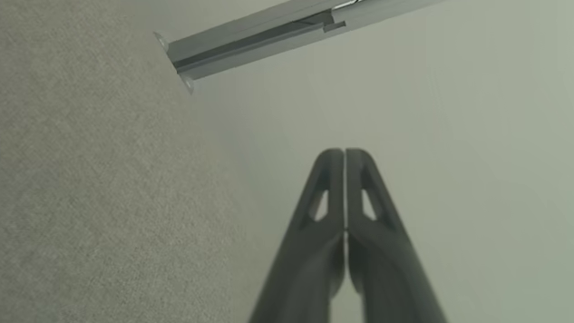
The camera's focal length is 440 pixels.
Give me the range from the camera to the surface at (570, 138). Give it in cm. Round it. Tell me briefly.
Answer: Estimated at 73 centimeters.
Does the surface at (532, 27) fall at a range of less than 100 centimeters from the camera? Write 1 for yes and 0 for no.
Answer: 1
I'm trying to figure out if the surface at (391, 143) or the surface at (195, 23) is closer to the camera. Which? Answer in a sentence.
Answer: That would be the surface at (195, 23).
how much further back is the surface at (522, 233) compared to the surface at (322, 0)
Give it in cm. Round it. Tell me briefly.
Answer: Close to 23 centimeters.
